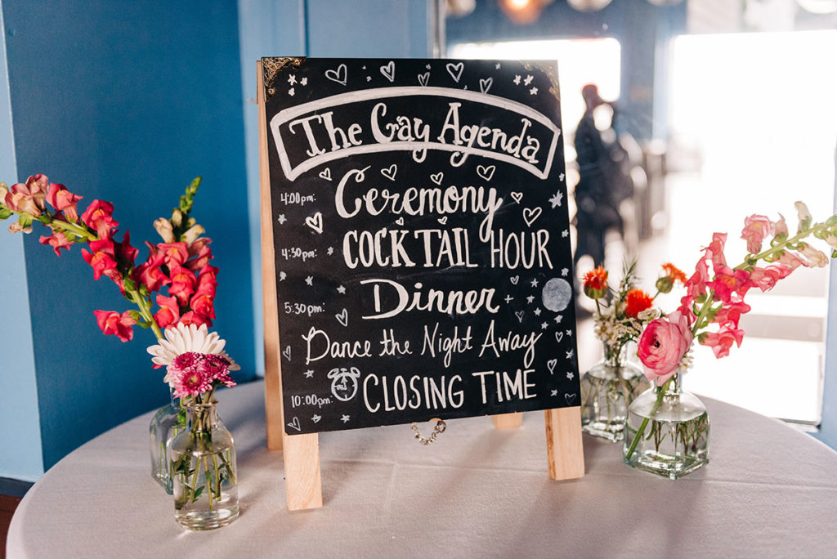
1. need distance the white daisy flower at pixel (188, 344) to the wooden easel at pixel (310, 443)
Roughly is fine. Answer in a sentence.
I'd say 0.16 m.
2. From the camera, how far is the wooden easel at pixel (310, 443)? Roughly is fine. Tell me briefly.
Looks like 1.02 m.
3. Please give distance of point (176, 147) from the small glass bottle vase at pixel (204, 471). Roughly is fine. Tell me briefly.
Estimated: 0.65 m.
